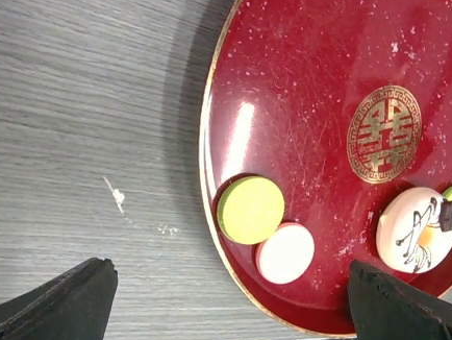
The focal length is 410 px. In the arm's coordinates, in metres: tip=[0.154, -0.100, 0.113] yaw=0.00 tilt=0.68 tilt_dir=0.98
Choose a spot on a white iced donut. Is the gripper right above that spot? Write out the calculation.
White iced donut: pixel (411, 242)
Spot straight below the gripper: (155, 198)
Gap right in the image ≈ 0.179 m
Gap up in the image ≈ -0.046 m
Image right, in the arm's axes = (cos(yaw), sin(yaw)) = (cos(0.00), sin(0.00)) = (1.000, 0.000)
Image up, in the arm's axes = (-sin(yaw), cos(yaw)) = (0.000, 1.000)
Move = gap right × image right + gap up × image up = 0.179 × (1.000, 0.000) + (-0.046) × (0.000, 1.000) = (0.179, -0.046) m
Goal = tip + move = (0.154, -0.100) + (0.179, -0.046) = (0.333, -0.146) m
Distance to move = √(0.179² + (-0.046)²) = 0.185 m
Lined up (within 0.02 m)? 0.185 ≥ 0.02, so no
